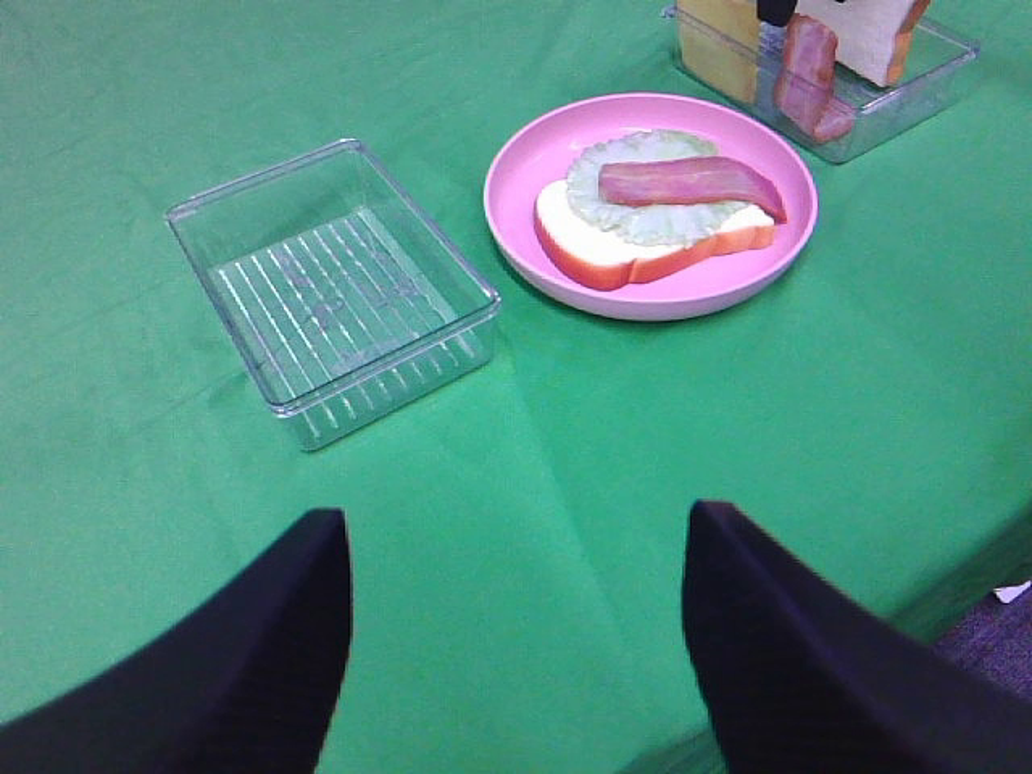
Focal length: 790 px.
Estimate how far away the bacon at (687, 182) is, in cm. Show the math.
Physical span ≈ 11.7 cm
Edges: (600, 173), (778, 192)
Span in pixels = √((778 - 600)² + (192 - 173)²) = 179 px
Depth = focal length × physical span / span in pixels = 790 × 11.7 / 179 = 51.6 cm
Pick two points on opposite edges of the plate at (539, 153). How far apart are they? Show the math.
Physical span ≈ 21.0 cm
Edges: (484, 206), (816, 206)
Span in pixels = 816 - 484 = 332 px
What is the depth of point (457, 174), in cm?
58.3
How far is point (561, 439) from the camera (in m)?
0.429
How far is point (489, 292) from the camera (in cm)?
43.5
